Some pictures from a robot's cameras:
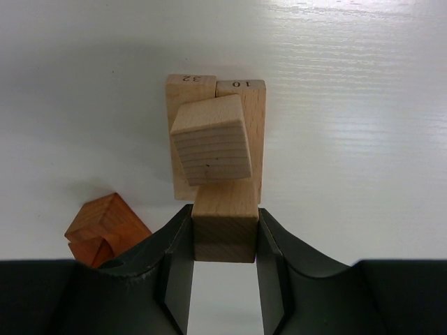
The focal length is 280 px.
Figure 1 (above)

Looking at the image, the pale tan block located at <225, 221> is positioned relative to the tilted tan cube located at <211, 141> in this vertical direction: down.
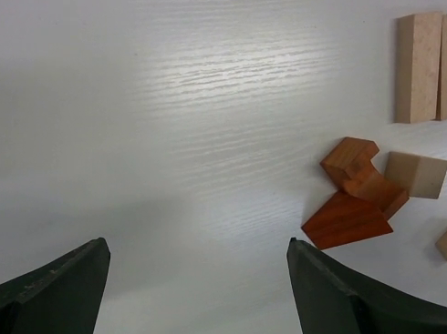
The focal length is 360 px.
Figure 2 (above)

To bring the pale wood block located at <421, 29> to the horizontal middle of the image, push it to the left.
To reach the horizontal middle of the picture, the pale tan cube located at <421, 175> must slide left.
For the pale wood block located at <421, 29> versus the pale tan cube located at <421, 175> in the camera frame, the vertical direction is up.
